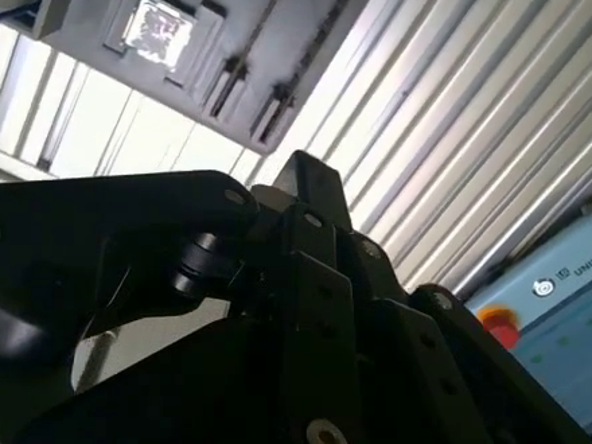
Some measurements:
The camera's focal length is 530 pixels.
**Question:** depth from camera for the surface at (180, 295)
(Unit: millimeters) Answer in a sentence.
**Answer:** The depth is 107 mm.

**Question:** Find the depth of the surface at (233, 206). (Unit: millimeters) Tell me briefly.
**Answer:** Roughly 109 mm from the viewpoint.

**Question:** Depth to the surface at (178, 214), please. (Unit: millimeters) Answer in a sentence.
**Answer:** It's roughly 99 mm from the lens.

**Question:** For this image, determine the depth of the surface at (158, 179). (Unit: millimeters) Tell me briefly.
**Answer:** 105 mm or so.

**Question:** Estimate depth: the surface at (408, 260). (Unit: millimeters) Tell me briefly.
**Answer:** Looks like 436 mm.

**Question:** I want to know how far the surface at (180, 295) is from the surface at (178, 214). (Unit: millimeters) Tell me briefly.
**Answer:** Close to 18 mm.

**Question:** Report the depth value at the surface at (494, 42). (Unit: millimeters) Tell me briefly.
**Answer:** Approximately 347 mm.

